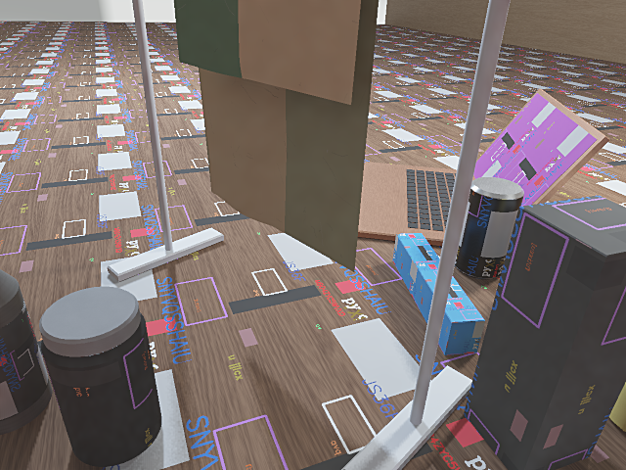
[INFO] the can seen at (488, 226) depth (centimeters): 58
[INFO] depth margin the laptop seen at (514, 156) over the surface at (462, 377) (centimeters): 35
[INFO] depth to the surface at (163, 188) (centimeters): 59
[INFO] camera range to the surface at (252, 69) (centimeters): 38
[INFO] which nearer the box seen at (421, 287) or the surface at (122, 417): surface at (122, 417)
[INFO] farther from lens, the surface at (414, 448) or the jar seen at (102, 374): surface at (414, 448)
